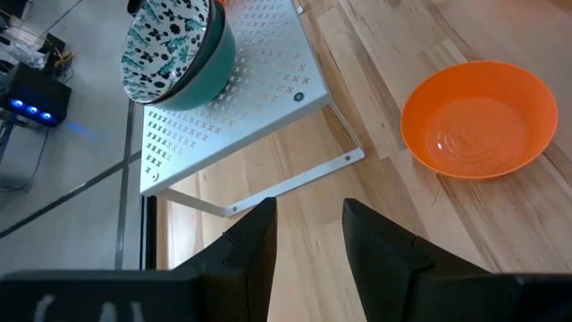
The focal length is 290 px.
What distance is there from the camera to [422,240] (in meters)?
0.073

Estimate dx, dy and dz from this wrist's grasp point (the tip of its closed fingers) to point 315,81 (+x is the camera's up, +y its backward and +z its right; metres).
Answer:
(0.086, -0.130, 0.013)

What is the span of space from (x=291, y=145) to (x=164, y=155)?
172mm

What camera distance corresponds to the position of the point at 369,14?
429 millimetres

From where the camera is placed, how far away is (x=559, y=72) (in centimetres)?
28.1

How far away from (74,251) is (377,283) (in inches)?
101.73

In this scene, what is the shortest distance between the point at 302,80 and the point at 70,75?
431.8 centimetres

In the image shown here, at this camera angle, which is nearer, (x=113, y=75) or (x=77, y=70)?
(x=113, y=75)

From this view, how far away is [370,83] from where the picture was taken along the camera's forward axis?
0.382m

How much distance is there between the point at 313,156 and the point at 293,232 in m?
0.100

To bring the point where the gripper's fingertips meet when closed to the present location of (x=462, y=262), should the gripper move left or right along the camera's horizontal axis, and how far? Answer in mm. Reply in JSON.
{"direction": "right", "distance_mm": 28}

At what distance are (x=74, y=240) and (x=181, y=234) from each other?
2.227m

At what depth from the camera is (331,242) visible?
326 millimetres

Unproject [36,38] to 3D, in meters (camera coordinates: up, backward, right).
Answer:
(1.526, -3.488, -3.072)

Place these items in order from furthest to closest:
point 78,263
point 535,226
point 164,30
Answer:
1. point 78,263
2. point 164,30
3. point 535,226

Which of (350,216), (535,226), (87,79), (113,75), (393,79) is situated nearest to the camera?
(350,216)

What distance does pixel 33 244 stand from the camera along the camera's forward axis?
7.759 ft

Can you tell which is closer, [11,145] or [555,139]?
[555,139]

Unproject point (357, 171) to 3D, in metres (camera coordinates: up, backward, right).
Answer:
(-0.009, -0.344, 0.082)

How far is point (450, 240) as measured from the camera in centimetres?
27.1

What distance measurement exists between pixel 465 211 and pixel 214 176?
0.341 metres

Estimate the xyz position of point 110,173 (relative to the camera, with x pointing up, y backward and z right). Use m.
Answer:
(-0.081, -2.209, -1.370)

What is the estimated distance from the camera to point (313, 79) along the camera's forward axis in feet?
0.795

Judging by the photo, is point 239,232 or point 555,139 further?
point 555,139

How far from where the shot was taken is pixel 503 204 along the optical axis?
26.2 centimetres

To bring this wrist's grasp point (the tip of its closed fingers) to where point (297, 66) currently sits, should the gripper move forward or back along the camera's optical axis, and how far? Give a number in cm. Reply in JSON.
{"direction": "forward", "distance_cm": 14.7}

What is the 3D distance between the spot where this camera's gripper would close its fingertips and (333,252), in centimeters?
23.0
